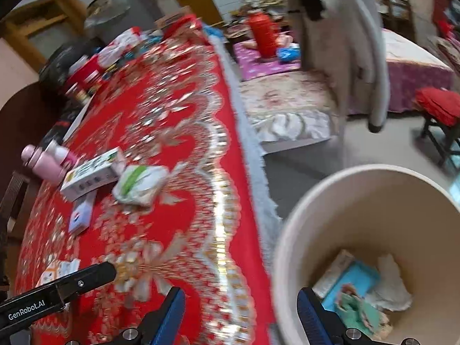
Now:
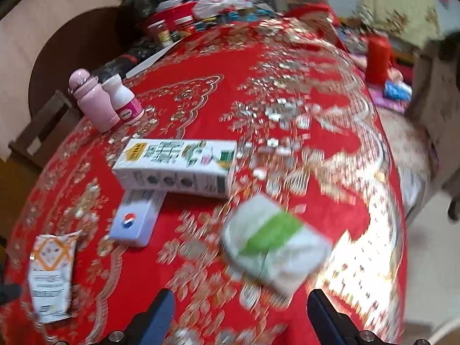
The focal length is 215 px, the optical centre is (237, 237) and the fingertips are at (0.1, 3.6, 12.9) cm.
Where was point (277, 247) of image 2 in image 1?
[135, 182]
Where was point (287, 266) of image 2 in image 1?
[140, 189]
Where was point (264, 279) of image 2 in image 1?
[135, 203]
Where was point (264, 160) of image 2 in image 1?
[140, 149]
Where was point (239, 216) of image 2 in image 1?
[120, 180]
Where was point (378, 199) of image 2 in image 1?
[202, 130]
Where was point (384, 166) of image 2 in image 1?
[212, 111]
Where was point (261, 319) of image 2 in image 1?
[140, 226]
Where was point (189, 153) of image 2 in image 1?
[94, 164]
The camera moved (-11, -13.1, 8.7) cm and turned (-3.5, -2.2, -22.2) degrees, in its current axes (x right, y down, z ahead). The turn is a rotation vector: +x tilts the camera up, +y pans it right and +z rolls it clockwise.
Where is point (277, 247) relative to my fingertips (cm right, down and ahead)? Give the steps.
Match in image 1: (135, 182)
Lens distortion: too large to triangulate
Depth by eye ~ 15.2 cm
Right of the camera = (x - centre x) * depth / focal length = (277 - 237) * 15.2 / 215 = 2.8 cm
Down from the camera = (y - centre y) * depth / focal length = (247 - 237) * 15.2 / 215 = 0.7 cm
From the fingertips = (right, down, depth) - fingertips = (2.8, 0.7, 15.2) - (0.1, 3.6, 12.9) = (2.7, -2.9, 2.3) cm
Is that point where the fingertips would close? no
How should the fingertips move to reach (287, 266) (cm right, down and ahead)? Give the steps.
Match in image 1: (140, 189)
Lens distortion: too large to triangulate
Depth by eye ~ 14.8 cm
Right of the camera = (x - centre x) * depth / focal length = (287 - 237) * 14.8 / 215 = 3.4 cm
Down from the camera = (y - centre y) * depth / focal length = (266 - 237) * 14.8 / 215 = 2.0 cm
From the fingertips = (right, down, depth) - fingertips = (3.4, 2.0, 14.8) - (0.1, 3.6, 12.9) = (3.3, -1.6, 1.9) cm
Is that point where the fingertips would close? no
